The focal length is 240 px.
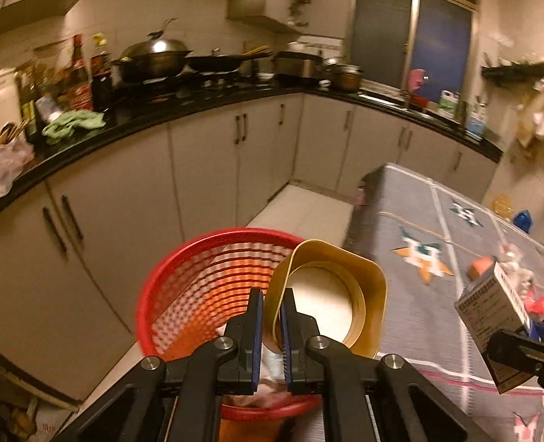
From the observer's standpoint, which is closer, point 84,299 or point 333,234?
point 84,299

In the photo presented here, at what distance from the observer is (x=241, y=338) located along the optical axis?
82mm

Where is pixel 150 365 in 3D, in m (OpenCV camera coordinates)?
(-0.041, 0.048, 0.062)

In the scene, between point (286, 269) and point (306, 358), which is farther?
point (286, 269)

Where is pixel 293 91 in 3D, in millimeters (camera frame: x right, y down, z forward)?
(134, -798, 1317)

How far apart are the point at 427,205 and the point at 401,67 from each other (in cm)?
183.8

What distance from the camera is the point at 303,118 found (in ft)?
5.105

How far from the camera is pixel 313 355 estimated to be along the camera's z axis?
0.231 feet

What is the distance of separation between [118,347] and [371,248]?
2.965ft

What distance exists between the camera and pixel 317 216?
62.61 inches

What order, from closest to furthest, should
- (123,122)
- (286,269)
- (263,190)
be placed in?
(286,269) → (123,122) → (263,190)

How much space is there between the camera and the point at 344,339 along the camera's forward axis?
0.119 metres

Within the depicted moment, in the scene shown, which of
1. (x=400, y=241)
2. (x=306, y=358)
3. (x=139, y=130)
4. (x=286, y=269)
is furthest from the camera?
(x=139, y=130)

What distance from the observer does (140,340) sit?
155 mm

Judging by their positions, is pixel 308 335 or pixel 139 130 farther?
pixel 139 130

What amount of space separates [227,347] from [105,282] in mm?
702

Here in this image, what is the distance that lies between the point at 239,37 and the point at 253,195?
1.218 meters

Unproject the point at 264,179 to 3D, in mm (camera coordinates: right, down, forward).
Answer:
(-47, -248, 1405)

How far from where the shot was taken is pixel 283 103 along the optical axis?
4.092 ft

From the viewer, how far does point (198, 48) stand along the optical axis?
1122 millimetres

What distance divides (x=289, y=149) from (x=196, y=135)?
93.7cm

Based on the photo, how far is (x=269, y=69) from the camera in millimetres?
1584

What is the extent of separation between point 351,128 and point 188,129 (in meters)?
1.127
